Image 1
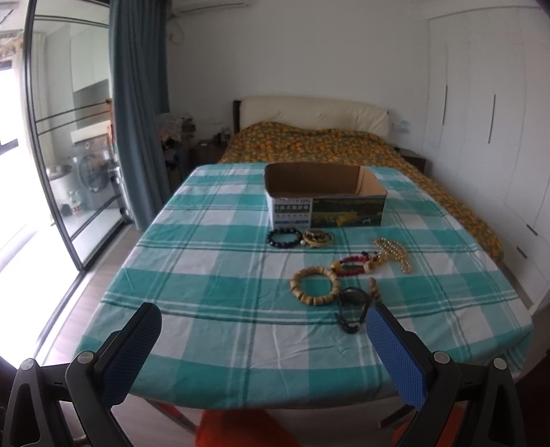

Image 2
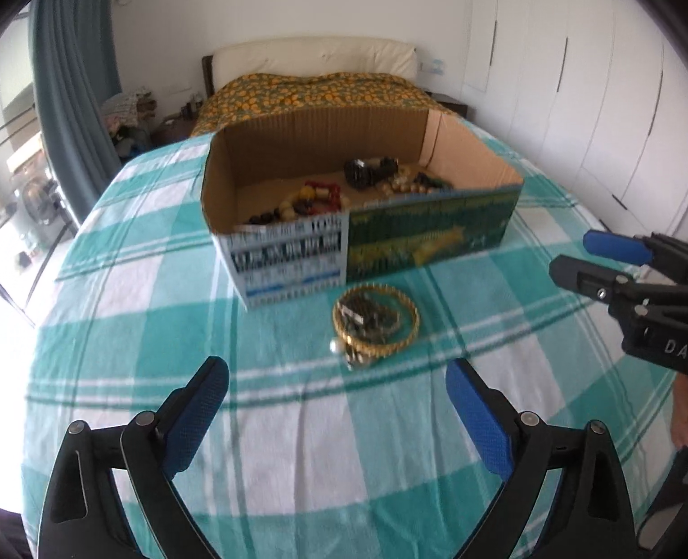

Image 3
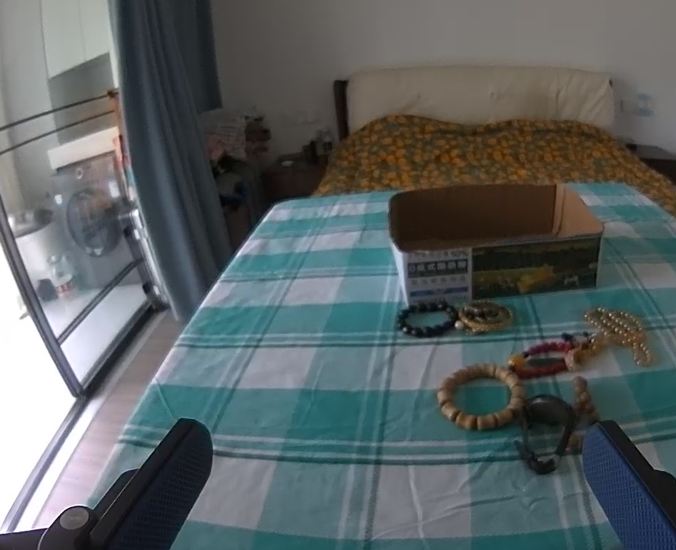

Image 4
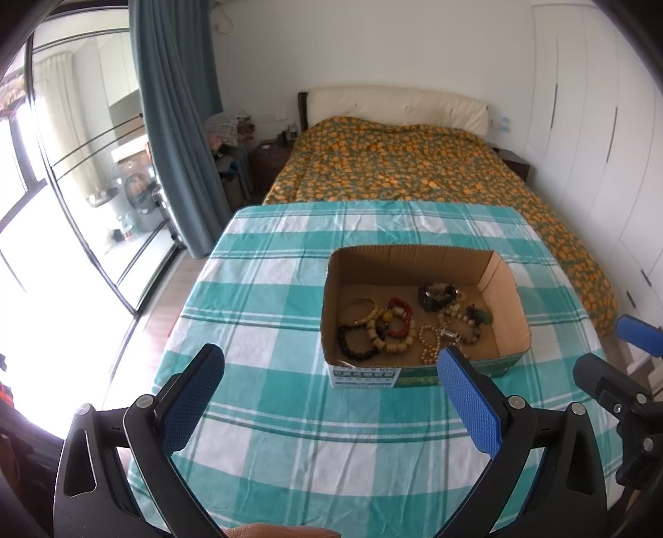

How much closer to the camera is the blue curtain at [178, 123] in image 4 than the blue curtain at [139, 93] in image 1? 315 millimeters.
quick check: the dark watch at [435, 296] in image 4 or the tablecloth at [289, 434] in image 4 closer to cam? The tablecloth.
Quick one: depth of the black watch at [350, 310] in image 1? 355 millimeters.
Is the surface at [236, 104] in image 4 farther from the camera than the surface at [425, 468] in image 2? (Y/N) Y.
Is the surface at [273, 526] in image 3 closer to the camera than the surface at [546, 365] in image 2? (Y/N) N.
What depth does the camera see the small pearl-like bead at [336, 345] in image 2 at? 193 millimeters.
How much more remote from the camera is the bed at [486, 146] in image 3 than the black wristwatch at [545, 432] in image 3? 1856 millimeters.
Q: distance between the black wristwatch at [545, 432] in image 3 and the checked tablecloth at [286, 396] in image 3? 263 millimeters.
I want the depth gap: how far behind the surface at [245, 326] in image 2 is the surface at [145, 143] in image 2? 1319 millimeters.
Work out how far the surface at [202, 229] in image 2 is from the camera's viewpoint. 287 millimeters.
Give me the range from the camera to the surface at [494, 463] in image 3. 332 millimeters.
